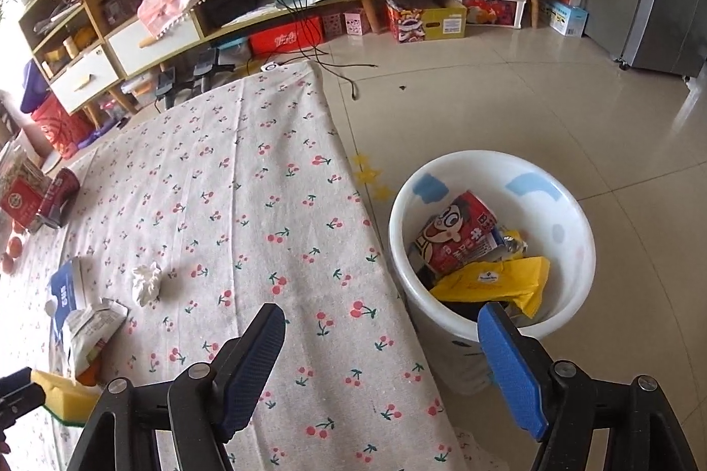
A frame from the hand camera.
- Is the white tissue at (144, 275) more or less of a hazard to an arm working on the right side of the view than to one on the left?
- less
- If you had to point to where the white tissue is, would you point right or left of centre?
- left
